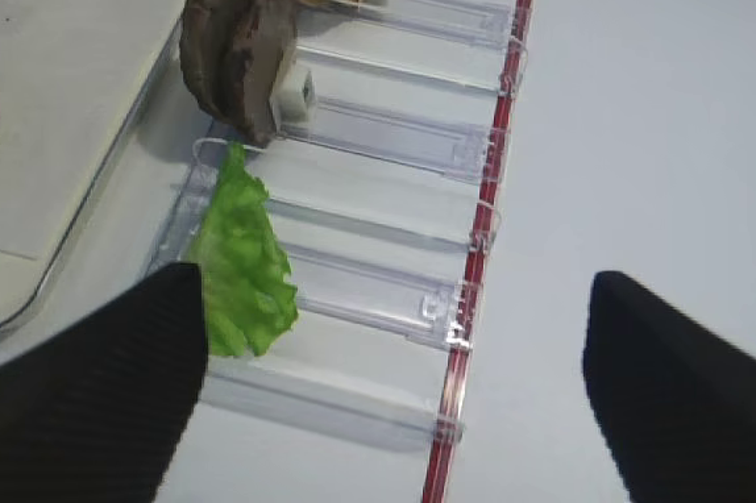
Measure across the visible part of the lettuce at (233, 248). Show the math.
Physical span: about 8.8 cm
Edge pixels: (216, 183), (262, 353)
Span in the image = sqrt((262 - 216)^2 + (353 - 183)^2) = 176 px
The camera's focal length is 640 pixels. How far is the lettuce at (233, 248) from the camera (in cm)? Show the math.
Depth = focal length * physical span / span in the image = 640 * 8.8 / 176 = 32.0 cm
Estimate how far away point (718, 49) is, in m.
0.471
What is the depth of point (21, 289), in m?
0.359
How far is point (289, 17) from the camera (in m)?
0.385
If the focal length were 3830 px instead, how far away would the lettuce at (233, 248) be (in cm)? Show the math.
Depth = focal length * physical span / span in the image = 3830 * 8.8 / 176 = 191.5 cm
